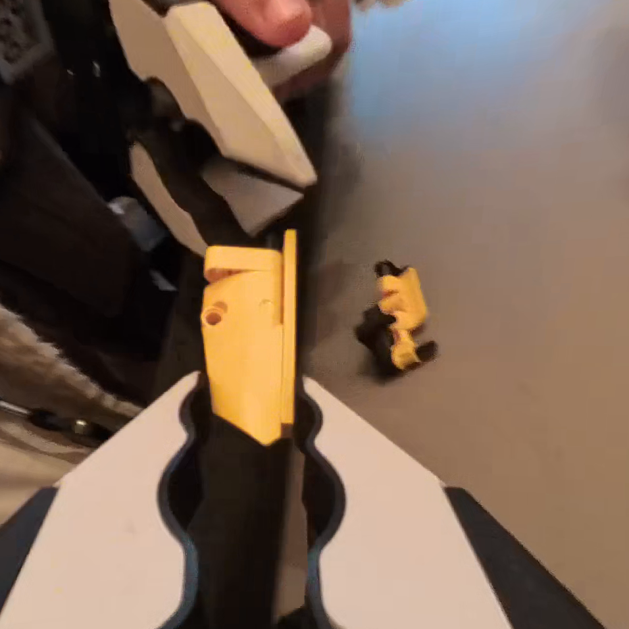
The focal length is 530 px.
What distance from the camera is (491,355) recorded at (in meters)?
0.190

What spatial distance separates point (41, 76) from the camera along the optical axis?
39.5 cm

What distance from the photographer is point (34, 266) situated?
316mm

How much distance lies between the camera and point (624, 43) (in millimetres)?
236

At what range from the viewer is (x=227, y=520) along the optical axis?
0.198 m

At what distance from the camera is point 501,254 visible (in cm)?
21.4

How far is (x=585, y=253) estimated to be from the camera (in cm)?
19.2
